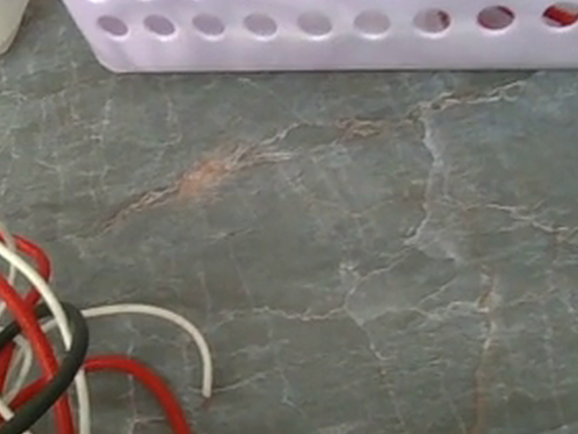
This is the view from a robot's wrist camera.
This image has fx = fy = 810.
**how much behind the point at x=36, y=323 is the point at x=207, y=205
Tell me briefly.**
6.5 cm more distance.

**Which has more distance from the camera: the point at x=426, y=36 or the point at x=418, y=379? Tell me briefly.**
The point at x=426, y=36, I'd say.

**the point at x=178, y=91 further than 10 cm from cam**
yes

**From the camera, how far is the point at x=162, y=3? Answer in a sentence.**
The camera is 21.8 cm from the point at x=162, y=3.

**how far apart the point at x=263, y=306 and the point at x=426, y=36
Tell me briefly.**
Around 8.0 cm, point to point.

**Roughly how far is the point at x=418, y=379 from the point at x=207, y=205 in the actual scene? Tell me briefly.**
roughly 7.5 cm

